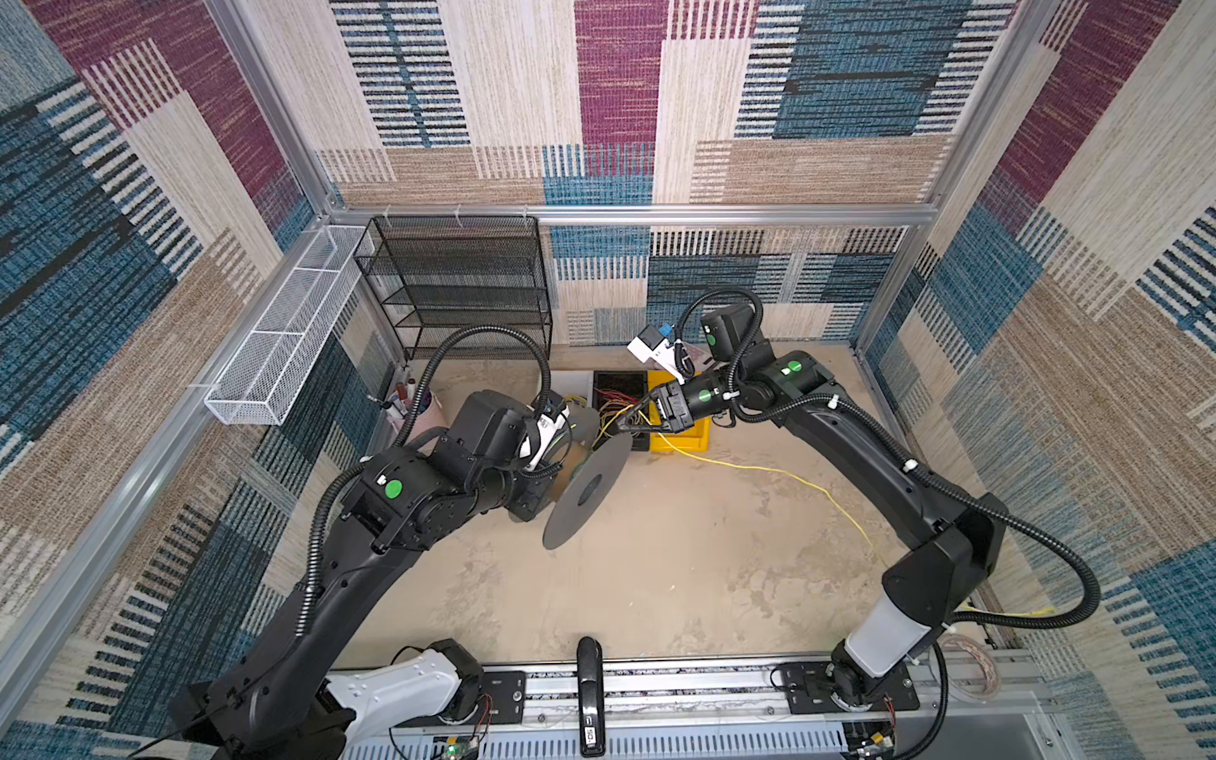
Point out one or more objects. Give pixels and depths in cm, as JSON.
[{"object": "black mesh shelf rack", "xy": [428, 272], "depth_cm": 108.5}, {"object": "white wire mesh basket", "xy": [265, 378], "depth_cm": 71.8}]
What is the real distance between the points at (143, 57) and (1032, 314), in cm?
128.8
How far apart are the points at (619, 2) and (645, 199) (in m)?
0.33
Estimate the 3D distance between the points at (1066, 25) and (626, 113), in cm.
66.3
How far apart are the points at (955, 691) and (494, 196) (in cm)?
115.8
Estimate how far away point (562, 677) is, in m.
0.77
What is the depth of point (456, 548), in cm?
90.3
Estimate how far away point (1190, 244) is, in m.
0.55
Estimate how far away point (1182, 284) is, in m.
0.56
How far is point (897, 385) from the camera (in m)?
1.14
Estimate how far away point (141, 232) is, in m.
0.58
